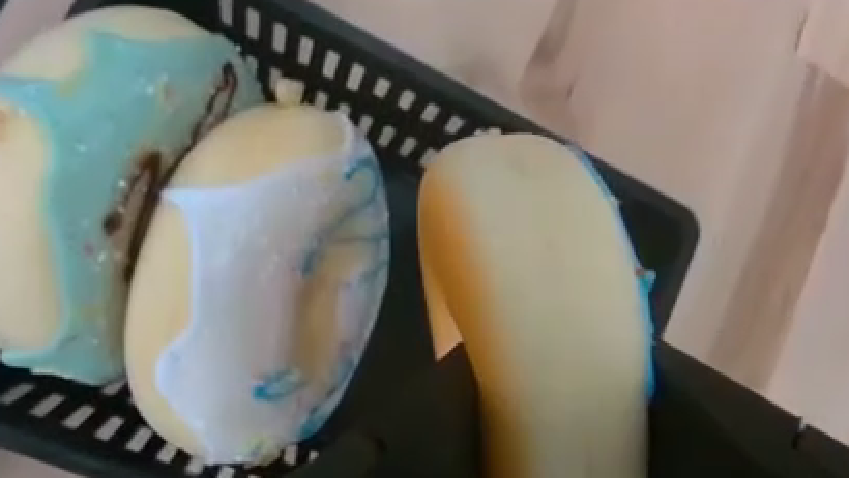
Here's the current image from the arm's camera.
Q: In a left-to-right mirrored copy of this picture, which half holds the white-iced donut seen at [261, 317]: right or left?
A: Right.
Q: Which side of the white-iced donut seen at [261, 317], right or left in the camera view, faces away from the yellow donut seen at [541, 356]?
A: Left.
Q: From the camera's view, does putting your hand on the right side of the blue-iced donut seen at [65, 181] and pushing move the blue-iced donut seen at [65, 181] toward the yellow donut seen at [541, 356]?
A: No.
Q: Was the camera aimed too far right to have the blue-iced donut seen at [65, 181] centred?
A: Yes.
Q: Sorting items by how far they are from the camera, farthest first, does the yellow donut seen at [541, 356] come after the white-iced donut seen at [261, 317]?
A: Yes.
